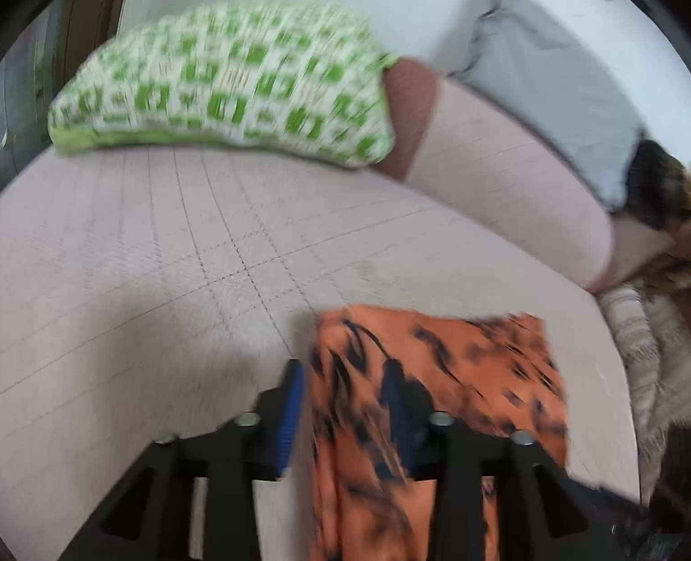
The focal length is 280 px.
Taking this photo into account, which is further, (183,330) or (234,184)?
(234,184)

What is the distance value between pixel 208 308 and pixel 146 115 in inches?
9.87

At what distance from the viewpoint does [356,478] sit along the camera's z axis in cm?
12.1

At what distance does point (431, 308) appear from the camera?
0.926ft

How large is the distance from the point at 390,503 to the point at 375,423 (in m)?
0.050

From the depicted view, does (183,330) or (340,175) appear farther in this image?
(340,175)

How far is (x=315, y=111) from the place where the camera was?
0.283 meters

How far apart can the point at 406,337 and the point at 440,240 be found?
0.231 m

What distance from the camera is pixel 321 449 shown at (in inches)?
5.32

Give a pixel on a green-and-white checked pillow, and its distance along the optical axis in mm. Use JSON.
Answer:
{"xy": [225, 80], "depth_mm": 232}

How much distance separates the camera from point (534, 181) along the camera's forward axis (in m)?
0.441

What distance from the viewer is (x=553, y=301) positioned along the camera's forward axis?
1.377 feet

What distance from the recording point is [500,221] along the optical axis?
491 mm

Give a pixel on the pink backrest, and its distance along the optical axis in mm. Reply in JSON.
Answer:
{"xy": [501, 166], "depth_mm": 430}

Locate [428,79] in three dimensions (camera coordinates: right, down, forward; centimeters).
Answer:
(15.2, -37.0, 39.4)

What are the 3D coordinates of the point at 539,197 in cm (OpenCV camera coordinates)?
(39.9, -17.6, 45.4)

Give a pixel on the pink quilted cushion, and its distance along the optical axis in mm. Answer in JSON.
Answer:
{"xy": [162, 279], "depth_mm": 190}

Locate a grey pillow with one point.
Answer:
(546, 76)

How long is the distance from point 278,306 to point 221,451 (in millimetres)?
161

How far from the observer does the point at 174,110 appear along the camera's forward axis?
0.751ft

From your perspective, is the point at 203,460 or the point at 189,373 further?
the point at 189,373

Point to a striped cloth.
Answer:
(650, 347)
